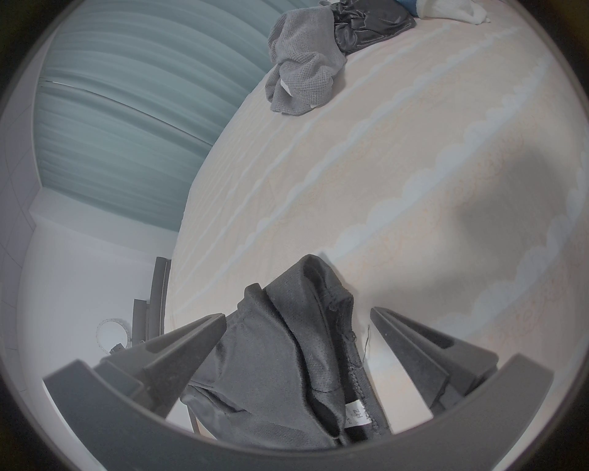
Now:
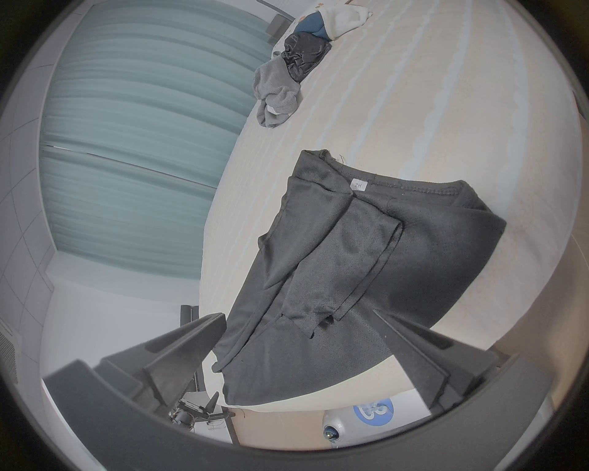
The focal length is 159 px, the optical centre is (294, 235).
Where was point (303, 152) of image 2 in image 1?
[303, 269]
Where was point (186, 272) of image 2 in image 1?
[167, 223]
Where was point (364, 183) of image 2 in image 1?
[369, 418]
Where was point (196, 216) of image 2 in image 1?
[186, 171]
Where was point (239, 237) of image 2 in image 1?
[204, 262]
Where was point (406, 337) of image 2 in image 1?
on the gripper
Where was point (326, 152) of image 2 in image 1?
[349, 296]
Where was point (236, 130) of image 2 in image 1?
[248, 85]
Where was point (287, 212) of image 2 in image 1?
[252, 337]
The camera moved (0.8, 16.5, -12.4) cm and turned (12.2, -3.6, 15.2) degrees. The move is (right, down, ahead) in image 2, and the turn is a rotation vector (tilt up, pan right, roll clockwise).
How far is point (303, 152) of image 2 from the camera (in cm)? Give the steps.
Same point in image 1: (303, 269)
Lens distortion: too large to triangulate
Estimated depth ≈ 22.1 cm
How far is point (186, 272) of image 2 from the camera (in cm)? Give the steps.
Same point in image 1: (167, 223)
Lens distortion: too large to triangulate
Estimated depth ≈ 221.7 cm
